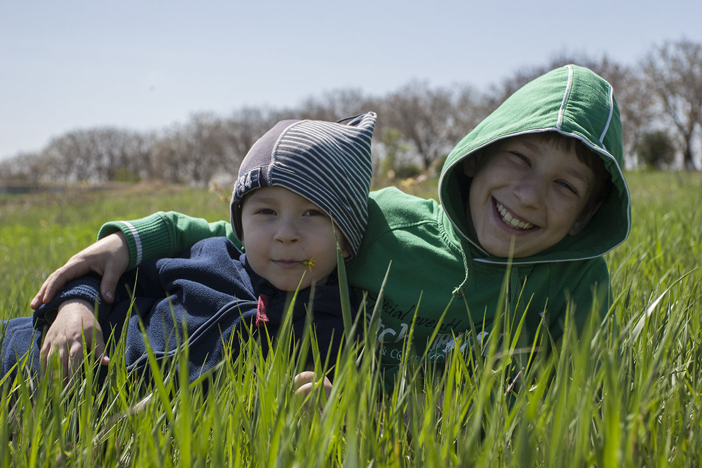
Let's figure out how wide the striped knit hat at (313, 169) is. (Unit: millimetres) 181
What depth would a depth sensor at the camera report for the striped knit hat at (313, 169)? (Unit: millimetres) 906
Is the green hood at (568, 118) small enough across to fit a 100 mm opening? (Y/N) N
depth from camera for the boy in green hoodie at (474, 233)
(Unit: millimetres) 973
